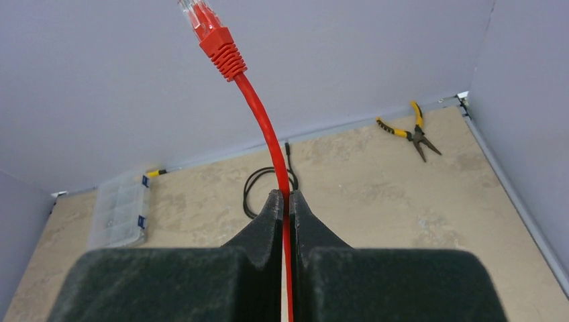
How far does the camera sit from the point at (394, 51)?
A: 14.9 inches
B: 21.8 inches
B

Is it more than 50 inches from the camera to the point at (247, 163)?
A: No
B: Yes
A

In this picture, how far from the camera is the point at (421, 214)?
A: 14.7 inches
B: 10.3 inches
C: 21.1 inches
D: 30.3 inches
C

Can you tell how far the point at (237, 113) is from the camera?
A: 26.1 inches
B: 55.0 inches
A

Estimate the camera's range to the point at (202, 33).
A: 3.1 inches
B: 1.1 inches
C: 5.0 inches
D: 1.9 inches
C

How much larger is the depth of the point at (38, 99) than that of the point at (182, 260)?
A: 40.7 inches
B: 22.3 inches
B

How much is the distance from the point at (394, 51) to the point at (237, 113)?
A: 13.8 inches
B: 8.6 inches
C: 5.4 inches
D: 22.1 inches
A

